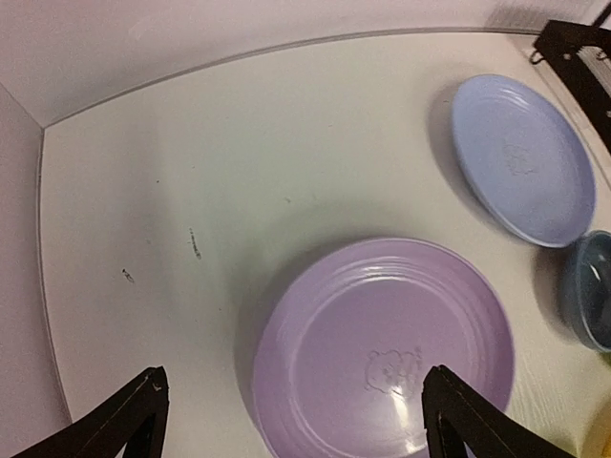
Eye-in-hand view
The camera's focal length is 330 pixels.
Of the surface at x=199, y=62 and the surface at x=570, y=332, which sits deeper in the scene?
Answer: The surface at x=199, y=62
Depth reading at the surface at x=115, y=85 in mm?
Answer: 306 mm
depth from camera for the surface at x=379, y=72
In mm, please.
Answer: 318 mm
